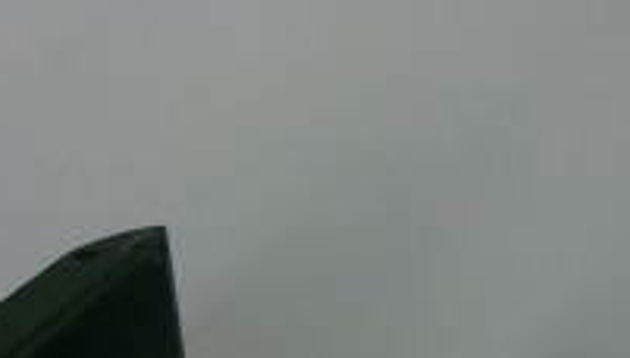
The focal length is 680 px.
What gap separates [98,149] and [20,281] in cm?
5.3

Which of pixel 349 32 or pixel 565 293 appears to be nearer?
pixel 565 293

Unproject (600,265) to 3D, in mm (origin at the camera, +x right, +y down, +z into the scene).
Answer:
(79, 24, 178)

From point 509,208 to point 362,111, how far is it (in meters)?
0.065

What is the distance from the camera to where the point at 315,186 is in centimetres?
21.7

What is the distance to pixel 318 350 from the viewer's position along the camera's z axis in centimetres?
18.0

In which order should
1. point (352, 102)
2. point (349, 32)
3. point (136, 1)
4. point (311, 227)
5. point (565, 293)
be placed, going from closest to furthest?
1. point (565, 293)
2. point (311, 227)
3. point (352, 102)
4. point (349, 32)
5. point (136, 1)

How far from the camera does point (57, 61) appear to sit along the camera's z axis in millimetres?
285

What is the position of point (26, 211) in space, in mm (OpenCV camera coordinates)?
(-88, 11, 233)

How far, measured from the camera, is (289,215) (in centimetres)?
21.1

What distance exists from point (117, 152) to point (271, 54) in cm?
6.5

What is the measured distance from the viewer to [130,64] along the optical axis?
275 mm

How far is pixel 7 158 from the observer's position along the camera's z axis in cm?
25.2

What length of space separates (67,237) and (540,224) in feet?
0.470

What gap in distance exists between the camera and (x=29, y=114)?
265 mm

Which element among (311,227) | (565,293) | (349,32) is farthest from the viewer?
(349,32)

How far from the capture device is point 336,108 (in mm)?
239

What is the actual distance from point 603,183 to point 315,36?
0.412 ft

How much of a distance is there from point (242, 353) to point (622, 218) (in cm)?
11.3

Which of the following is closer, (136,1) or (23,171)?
(23,171)

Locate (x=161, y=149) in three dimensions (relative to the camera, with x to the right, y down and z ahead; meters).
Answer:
(-0.050, -0.010, 0.241)

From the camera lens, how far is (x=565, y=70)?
9.05 inches

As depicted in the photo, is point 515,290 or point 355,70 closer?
point 515,290
